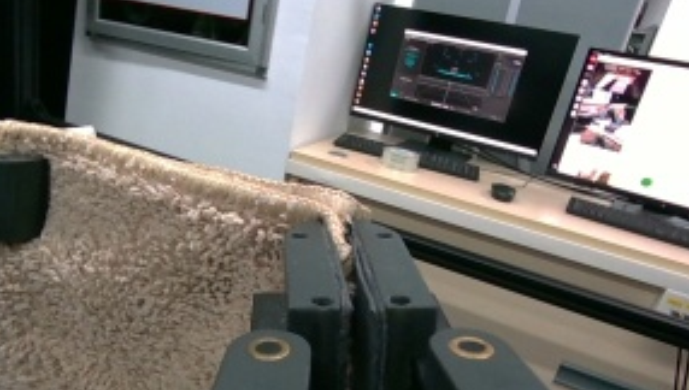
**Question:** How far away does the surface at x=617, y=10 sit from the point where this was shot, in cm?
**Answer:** 162

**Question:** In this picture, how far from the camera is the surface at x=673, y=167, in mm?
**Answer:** 1408

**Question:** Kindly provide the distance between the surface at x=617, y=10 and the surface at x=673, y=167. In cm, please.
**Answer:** 51

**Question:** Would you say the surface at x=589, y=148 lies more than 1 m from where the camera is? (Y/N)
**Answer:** Y.

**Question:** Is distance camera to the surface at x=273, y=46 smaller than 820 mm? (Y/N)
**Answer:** N.

